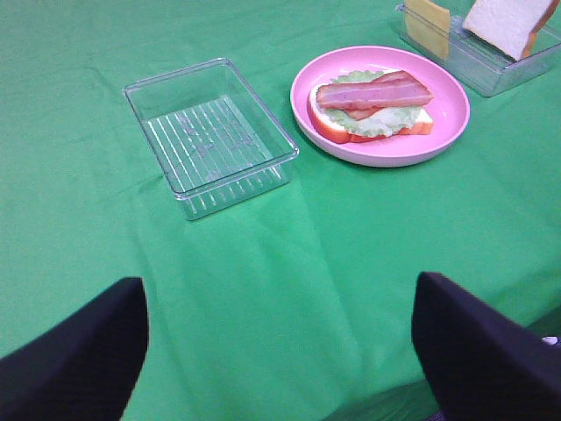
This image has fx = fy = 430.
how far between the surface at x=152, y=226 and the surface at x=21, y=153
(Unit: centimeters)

About 19.8 centimeters.

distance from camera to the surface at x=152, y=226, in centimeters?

The surface at x=152, y=226 sits about 43.4 centimeters away.

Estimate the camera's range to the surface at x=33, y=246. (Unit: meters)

It's roughly 0.419 meters from the lens.

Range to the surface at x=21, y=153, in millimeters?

Its depth is about 501 millimeters.

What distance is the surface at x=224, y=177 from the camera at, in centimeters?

The surface at x=224, y=177 sits about 40.9 centimeters away.

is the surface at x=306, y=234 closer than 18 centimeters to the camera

No.

